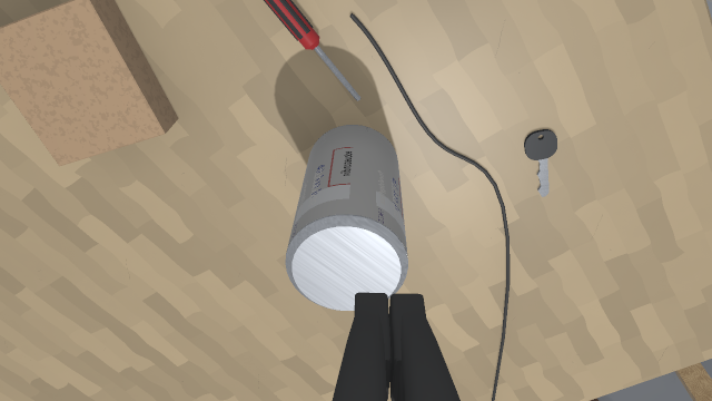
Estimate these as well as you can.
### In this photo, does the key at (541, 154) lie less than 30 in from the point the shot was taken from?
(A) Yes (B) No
(A)

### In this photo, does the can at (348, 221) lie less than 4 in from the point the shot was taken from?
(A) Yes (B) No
(B)

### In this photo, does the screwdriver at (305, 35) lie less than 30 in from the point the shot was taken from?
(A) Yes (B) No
(A)

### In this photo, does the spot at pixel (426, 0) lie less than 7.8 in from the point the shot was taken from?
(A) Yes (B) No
(B)

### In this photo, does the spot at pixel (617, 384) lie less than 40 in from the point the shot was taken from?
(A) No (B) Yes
(B)

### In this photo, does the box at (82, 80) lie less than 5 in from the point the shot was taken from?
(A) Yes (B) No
(B)

